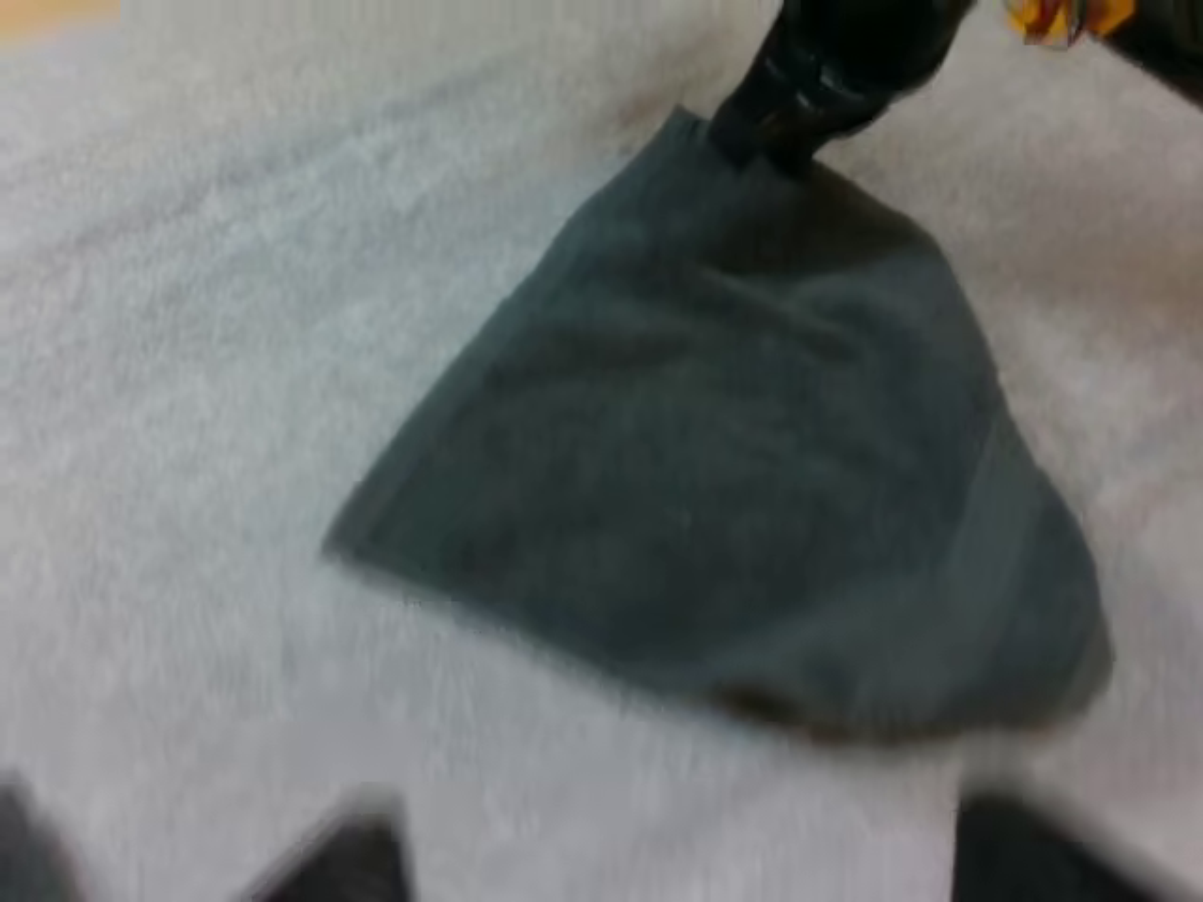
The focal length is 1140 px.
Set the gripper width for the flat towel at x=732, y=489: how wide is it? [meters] 0.232 meters
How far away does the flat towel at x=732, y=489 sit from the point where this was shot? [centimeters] 40.9 centimeters
